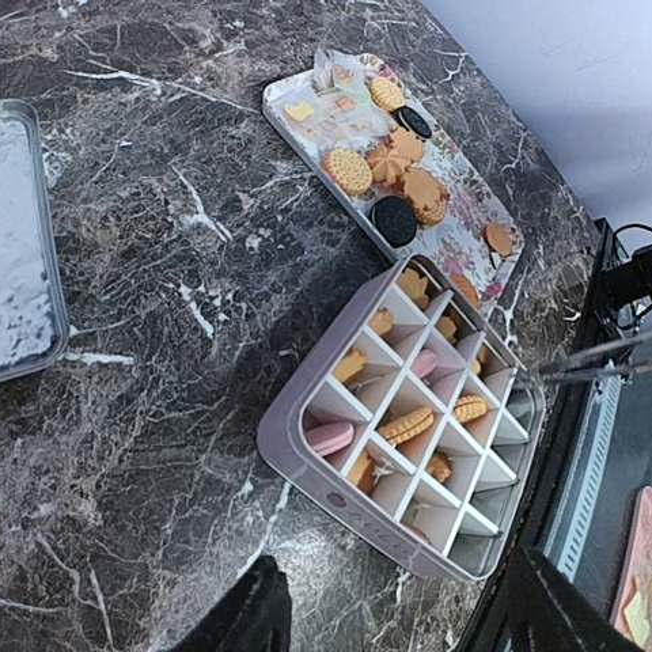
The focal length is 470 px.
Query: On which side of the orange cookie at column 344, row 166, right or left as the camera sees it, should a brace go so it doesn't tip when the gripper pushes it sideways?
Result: left
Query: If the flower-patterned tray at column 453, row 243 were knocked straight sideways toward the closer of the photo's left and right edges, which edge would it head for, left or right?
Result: right
